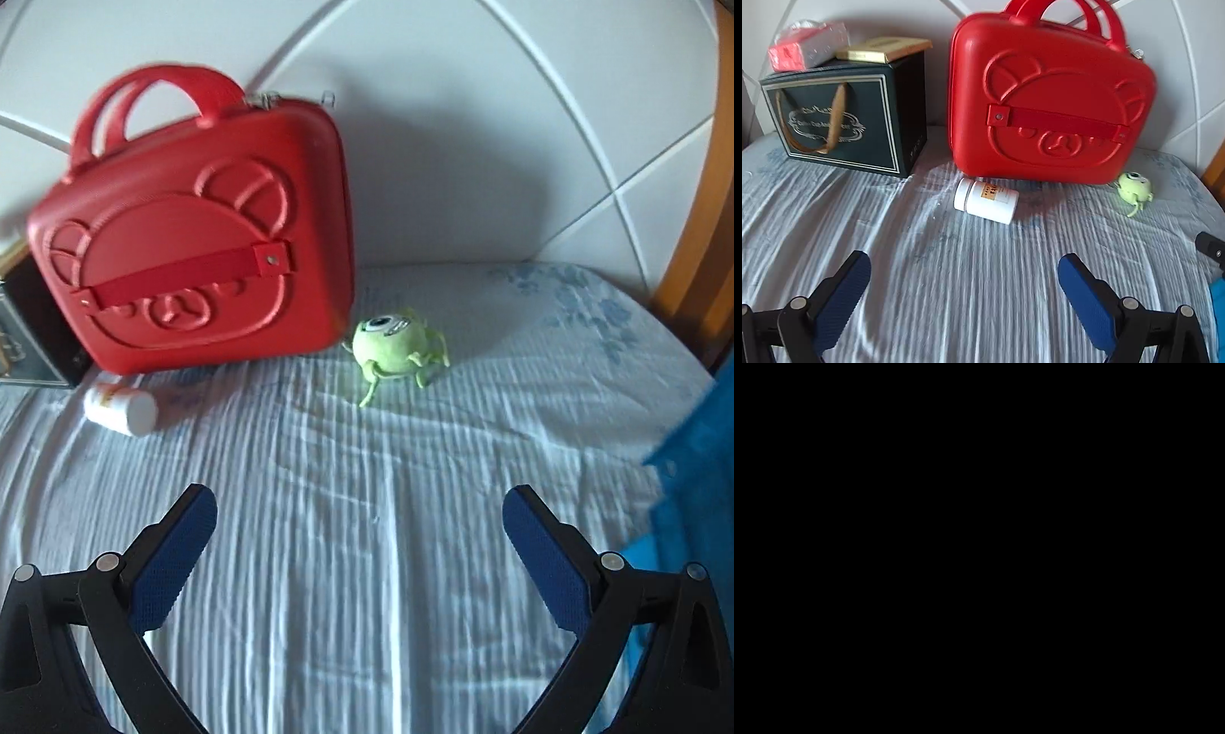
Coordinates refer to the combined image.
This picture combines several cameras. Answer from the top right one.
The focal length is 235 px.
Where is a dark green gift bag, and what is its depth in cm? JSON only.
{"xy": [841, 120], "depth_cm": 28.4}
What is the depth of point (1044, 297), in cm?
24.5
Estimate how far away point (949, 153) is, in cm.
41.2
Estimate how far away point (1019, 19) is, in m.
0.208
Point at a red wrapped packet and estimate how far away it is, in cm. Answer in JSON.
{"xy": [807, 44], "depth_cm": 21.3}
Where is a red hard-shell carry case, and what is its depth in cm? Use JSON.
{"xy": [1051, 97], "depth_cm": 24.8}
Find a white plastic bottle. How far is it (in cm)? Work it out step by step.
Position in the image: (986, 200)
Edges: (955, 191), (1015, 209)
Size in pixels = √((1015 − 955)² + (209 − 191)²) = 63 px
Actual size ≈ 7.9 cm
Depth = focal length × actual size / size in pixels = 235 × 7.9 / 63 = 29.5 cm
